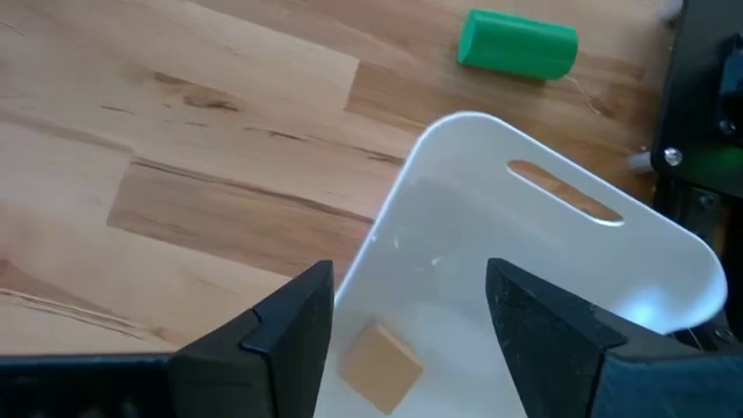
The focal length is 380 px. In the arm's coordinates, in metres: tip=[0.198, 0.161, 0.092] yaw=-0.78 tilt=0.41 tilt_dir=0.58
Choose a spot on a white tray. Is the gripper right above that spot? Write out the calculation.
White tray: pixel (523, 256)
Where the gripper would land: (380, 249)
Error right in the image ~ 0.086 m
Error up in the image ~ -0.005 m
Image right, in the arm's axes = (cos(yaw), sin(yaw)) = (cos(-0.78), sin(-0.78)) = (0.711, -0.703)
Image up, in the arm's axes = (-sin(yaw), cos(yaw)) = (0.703, 0.711)
Move = error right * image right + error up * image up = 0.086 * (0.711, -0.703) + (-0.005) * (0.703, 0.711) = (0.058, -0.064) m
Target = tip + move = (0.198, 0.161) + (0.058, -0.064) = (0.256, 0.097) m
Length of the move = sqrt(0.058**2 + (-0.064)**2) = 0.086 m
Lined up (within 0.02 m)? 0.086 >= 0.02, so no
